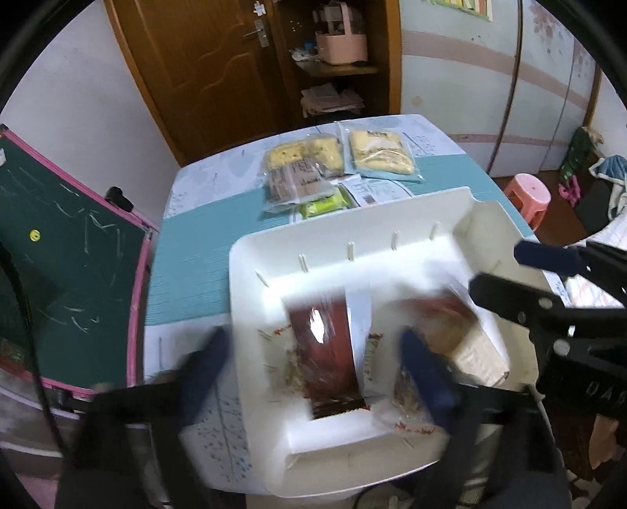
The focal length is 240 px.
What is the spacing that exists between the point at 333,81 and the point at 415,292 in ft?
4.68

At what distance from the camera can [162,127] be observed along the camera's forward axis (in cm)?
114.8

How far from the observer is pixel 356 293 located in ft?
0.93

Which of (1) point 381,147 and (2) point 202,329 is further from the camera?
(1) point 381,147

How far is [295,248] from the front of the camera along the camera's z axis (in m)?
0.27

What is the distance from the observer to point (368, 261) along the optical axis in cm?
30.2

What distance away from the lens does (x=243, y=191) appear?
1.372 feet

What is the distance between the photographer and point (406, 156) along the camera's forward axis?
0.36m

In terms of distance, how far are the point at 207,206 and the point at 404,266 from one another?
355 mm

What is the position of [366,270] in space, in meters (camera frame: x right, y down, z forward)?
(0.068, 0.007, 0.296)

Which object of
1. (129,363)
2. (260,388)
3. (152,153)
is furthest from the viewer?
(152,153)

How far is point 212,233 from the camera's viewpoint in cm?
37.5

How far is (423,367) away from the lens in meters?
0.08

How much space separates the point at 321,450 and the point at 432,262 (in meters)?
0.26

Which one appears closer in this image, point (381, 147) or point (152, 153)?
point (381, 147)

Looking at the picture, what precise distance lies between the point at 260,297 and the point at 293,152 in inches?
11.39

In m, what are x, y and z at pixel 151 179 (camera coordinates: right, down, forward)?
(-0.908, -0.485, 1.075)
